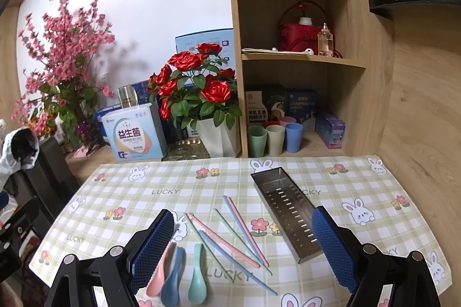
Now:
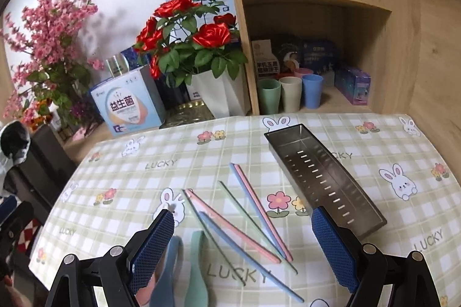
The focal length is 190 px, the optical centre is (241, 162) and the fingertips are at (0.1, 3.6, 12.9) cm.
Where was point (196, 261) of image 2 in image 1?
[198, 265]
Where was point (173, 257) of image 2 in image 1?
[179, 262]
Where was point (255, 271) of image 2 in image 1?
[241, 272]
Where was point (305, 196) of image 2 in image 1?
[279, 222]
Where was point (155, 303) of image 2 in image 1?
[164, 295]
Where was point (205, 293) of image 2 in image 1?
[204, 287]
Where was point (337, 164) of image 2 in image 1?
[306, 199]
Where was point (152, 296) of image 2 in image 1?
[162, 289]
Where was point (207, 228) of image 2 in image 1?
[205, 242]
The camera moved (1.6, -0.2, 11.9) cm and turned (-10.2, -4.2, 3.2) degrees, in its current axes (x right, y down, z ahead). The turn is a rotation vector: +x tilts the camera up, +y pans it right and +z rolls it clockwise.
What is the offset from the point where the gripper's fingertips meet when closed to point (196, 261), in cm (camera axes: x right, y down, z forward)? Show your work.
Match in image 1: (198, 265)
Lens distortion: too large to triangulate
Estimated depth ≈ 25.4 cm
Right of the camera ≈ -6.7 cm
Down from the camera ≈ 15.1 cm
Offset = (right, down, depth) - fingertips = (-6.7, 15.1, 25.4) - (0.1, 3.6, 12.9) = (-6.8, 11.5, 12.5) cm
Between the fingers? no
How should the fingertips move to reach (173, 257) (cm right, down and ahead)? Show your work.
Match in image 1: (179, 262)
Lens distortion: too large to triangulate
Estimated depth ≈ 26.9 cm
Right of the camera ≈ -11.0 cm
Down from the camera ≈ 15.8 cm
Offset = (right, down, depth) - fingertips = (-11.0, 15.8, 26.9) - (0.1, 3.6, 12.9) = (-11.1, 12.2, 14.0) cm
Between the fingers? no
